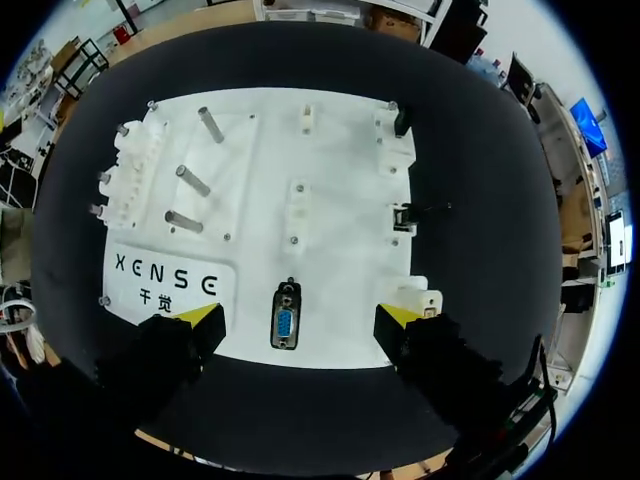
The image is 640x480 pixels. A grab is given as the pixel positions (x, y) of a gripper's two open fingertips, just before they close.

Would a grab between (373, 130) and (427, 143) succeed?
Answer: Yes

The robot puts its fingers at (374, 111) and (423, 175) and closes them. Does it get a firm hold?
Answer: Yes

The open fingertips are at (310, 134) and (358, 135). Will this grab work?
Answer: No

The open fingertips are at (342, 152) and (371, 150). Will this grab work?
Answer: No

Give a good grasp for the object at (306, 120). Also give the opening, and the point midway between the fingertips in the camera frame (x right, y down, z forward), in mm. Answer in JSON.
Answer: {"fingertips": [[287, 122], [325, 118]], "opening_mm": 35, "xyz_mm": [-2, -103, 171]}

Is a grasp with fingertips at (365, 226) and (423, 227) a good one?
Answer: Yes

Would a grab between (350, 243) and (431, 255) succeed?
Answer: No

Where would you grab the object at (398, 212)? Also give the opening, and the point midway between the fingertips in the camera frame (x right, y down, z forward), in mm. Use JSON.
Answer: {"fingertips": [[382, 194], [408, 252]], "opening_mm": 49, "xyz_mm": [68, -8, 155]}

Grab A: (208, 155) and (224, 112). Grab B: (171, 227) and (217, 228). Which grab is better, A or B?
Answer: A

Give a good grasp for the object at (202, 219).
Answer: [[171, 139], [259, 149]]

